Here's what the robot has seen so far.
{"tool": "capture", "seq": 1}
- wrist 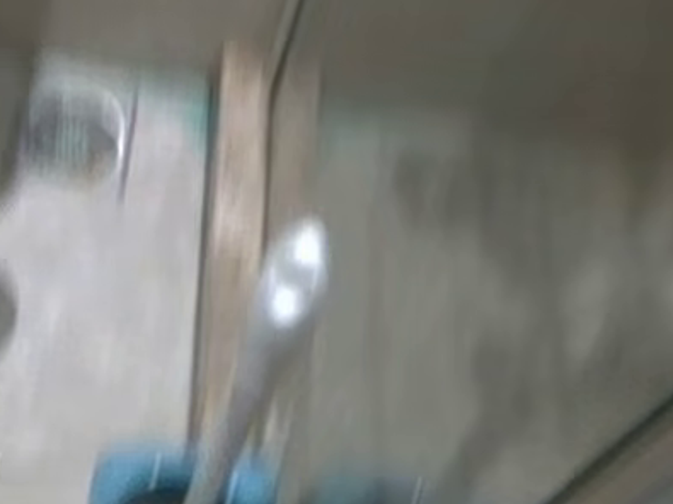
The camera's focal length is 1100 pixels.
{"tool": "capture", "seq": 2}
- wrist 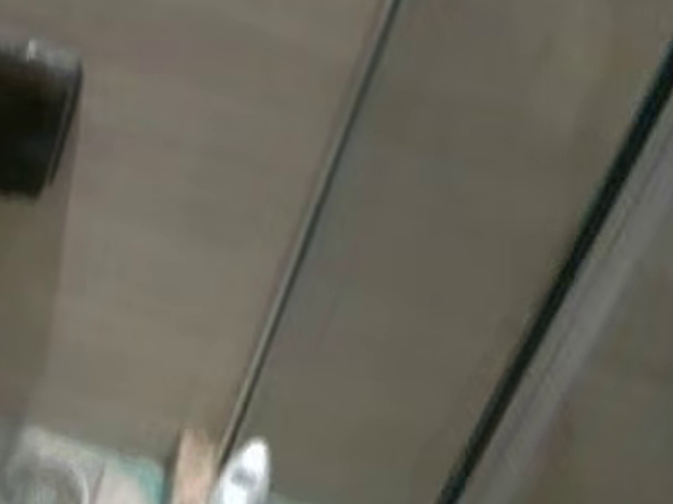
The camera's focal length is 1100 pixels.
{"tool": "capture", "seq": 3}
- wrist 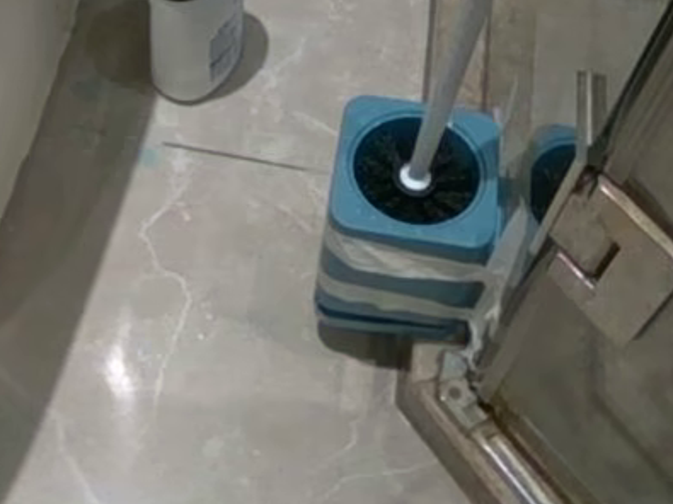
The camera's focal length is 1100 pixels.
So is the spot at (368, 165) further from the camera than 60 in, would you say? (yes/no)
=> no
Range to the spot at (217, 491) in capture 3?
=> Estimated at 29.1 in.
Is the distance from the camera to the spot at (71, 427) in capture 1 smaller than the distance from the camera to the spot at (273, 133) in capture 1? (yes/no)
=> yes
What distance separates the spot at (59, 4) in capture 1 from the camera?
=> Estimated at 34.6 in.
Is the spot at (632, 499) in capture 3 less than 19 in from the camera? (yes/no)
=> no
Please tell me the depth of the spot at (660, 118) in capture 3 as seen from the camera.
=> Its depth is about 16.9 in.
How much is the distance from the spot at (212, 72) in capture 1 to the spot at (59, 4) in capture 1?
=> Close to 5.8 in.
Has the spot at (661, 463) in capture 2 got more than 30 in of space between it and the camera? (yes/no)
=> yes
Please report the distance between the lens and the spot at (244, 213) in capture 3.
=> It's roughly 33.1 in from the lens.
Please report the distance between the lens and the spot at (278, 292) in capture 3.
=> Maybe 32.0 in.
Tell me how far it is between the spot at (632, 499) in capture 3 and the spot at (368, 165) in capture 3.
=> Close to 9.4 in.
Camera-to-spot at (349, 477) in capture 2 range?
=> Looks like 43.7 in.
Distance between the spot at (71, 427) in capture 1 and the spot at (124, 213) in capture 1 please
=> About 7.4 in apart.
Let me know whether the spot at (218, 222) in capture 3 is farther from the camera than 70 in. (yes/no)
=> no
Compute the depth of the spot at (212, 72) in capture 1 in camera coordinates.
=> 37.5 in from the camera.
